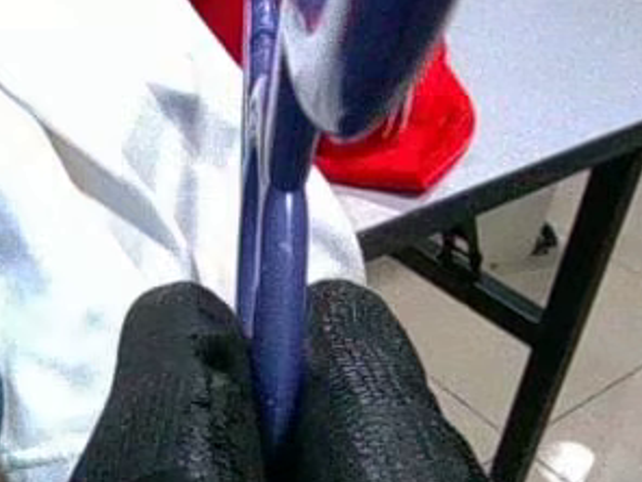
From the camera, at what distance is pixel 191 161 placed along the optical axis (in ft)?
0.918

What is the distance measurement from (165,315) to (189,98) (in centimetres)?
21.9

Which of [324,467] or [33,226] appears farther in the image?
[33,226]

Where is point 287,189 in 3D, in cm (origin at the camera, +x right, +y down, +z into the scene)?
(-0.3, -0.5, 8.4)

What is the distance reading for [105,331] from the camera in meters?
0.224

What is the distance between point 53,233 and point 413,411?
17.7 centimetres

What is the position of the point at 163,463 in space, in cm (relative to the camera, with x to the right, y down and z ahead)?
(-1.1, 1.6, 6.1)

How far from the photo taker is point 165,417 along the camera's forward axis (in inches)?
2.57

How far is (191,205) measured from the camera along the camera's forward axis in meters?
0.268

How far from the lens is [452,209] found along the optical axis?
0.369 meters

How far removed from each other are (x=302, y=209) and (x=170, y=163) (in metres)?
0.193

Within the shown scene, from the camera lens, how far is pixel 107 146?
0.251m

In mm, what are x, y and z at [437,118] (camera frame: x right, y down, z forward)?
(49, -54, 397)

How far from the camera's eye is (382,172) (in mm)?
351

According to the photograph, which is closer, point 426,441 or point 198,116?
point 426,441

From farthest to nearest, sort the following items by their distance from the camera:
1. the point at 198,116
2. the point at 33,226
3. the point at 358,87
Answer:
1. the point at 198,116
2. the point at 33,226
3. the point at 358,87

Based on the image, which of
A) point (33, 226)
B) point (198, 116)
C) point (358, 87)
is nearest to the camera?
point (358, 87)

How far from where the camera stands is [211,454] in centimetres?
6.3

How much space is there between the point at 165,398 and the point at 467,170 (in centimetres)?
32.7

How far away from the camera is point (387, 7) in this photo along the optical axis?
0.051 m

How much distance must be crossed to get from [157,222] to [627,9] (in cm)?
46.4

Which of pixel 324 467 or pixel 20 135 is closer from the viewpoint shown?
pixel 324 467
